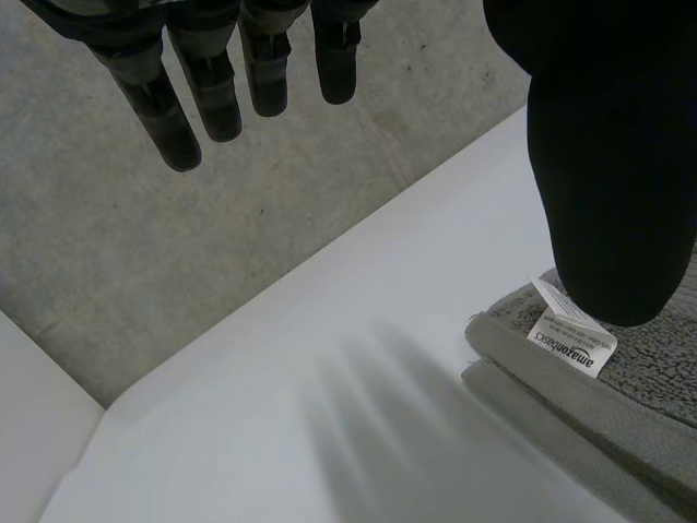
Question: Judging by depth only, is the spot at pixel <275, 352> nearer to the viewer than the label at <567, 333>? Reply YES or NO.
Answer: NO

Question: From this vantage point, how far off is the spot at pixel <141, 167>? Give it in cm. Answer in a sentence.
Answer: I'd estimate 58.4 cm.

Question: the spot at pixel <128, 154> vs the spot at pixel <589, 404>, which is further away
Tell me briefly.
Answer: The spot at pixel <128, 154>, by depth.

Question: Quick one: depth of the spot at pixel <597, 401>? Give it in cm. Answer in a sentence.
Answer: The camera is 18.3 cm from the spot at pixel <597, 401>.

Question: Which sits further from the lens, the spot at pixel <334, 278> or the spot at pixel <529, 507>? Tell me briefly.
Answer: Farther: the spot at pixel <334, 278>

